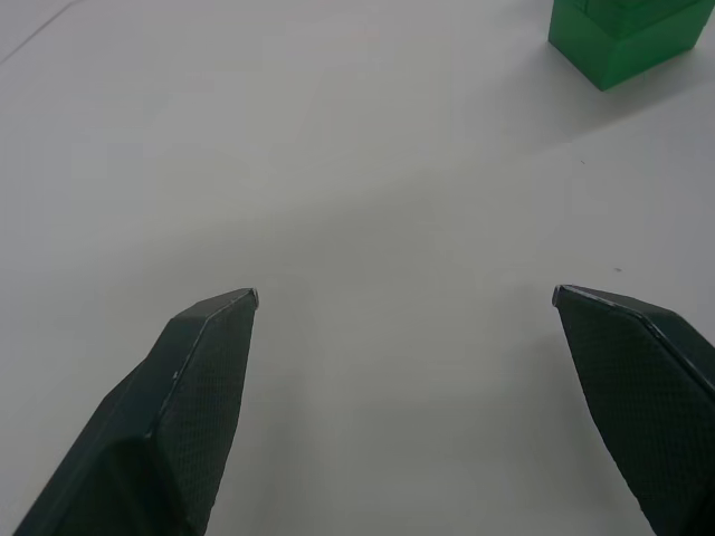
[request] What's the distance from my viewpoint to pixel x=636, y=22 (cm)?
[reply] 12.6 cm, roughly.
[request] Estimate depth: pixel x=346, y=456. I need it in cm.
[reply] 10.0 cm.
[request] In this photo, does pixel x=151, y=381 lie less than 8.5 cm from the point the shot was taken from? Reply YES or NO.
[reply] YES.
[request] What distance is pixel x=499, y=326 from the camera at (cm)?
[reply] About 10.5 cm from the camera.
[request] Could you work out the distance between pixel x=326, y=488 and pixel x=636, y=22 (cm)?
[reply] About 15.1 cm, straight-line.
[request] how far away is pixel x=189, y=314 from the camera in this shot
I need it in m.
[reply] 0.076 m or so.
